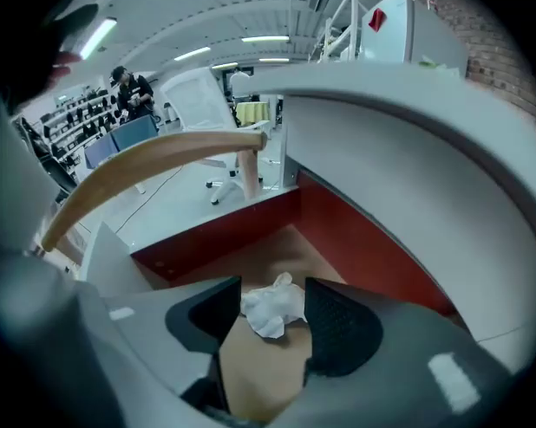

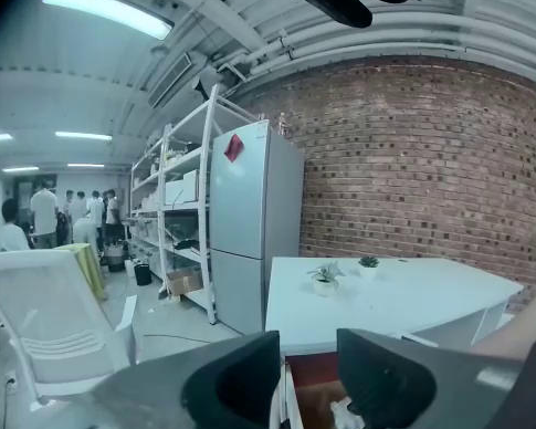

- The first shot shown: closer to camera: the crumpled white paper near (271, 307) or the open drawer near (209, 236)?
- the crumpled white paper
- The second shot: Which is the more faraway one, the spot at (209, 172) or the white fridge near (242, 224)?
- the spot at (209, 172)
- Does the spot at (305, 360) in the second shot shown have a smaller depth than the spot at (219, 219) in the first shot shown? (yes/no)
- no
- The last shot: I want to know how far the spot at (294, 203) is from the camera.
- 125.4 cm
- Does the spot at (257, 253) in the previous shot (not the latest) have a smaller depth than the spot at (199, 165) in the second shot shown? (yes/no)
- yes
